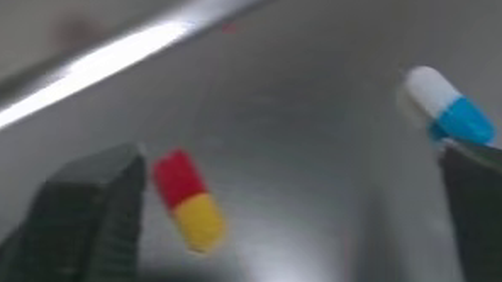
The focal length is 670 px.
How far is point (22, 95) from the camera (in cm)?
12.7
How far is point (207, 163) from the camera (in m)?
0.127
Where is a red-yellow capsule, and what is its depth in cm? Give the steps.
Position in the image: (195, 213)
Edge pixels: (165, 158), (215, 247)
Size in the image = sqrt((215 - 165)^2 + (247 - 158)^2) = 102 px
Physical size: about 1.9 cm
Distance from the camera = focal length * physical size / size in the image = 670 * 1.9 / 102 = 12.5 cm
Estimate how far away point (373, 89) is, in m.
0.137
